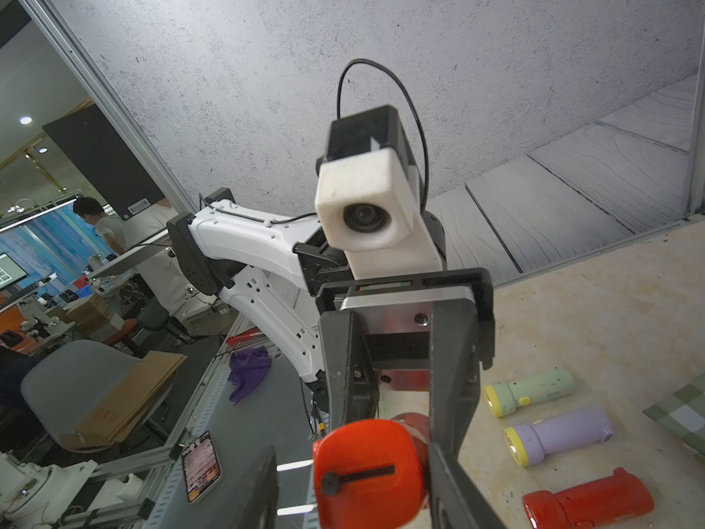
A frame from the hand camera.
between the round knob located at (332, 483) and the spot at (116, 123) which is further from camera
The spot at (116, 123) sits farther back.
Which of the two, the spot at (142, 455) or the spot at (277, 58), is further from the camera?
The spot at (142, 455) is further.
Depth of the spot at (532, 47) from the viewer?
Looks like 52.1 cm.
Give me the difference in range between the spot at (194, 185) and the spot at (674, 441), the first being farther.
33.9 cm more distance.
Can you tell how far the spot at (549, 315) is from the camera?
The camera is 53.6 cm from the spot at (549, 315).
